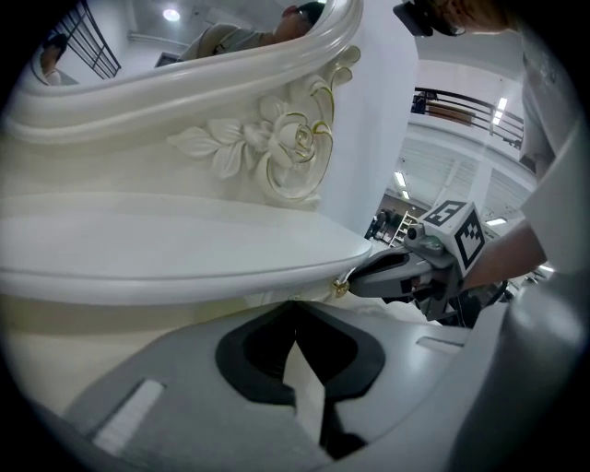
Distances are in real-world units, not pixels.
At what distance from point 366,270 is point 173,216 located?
23.4 cm

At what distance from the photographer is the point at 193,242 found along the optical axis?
6.9 cm

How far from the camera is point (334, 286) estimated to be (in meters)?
0.159

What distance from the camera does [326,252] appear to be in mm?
120

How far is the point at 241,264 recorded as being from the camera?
0.230ft

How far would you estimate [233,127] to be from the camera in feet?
0.390

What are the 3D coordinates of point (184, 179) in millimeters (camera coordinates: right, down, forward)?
(-112, -56, 116)

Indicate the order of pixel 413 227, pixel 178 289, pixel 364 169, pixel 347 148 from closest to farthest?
pixel 178 289, pixel 413 227, pixel 347 148, pixel 364 169

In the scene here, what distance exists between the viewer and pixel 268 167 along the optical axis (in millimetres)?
163

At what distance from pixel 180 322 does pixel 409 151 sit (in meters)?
4.072

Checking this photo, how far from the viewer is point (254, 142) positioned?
13.9 centimetres

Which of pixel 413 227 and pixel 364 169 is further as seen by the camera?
pixel 364 169

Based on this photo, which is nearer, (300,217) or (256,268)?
(256,268)

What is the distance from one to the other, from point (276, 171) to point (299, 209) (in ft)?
0.280

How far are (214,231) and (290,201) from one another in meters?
0.146

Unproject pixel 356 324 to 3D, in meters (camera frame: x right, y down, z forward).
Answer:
(0.034, 0.050, 0.065)

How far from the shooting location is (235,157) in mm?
137

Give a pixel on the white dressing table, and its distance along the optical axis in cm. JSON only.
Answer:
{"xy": [166, 253], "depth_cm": 5.3}
